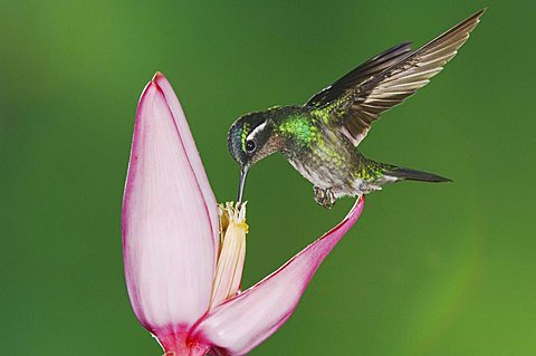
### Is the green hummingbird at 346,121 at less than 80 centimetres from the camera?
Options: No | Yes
Yes

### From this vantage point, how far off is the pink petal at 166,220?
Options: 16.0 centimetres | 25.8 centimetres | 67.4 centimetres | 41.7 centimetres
41.7 centimetres

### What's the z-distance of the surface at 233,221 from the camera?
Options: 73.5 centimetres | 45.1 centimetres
45.1 centimetres

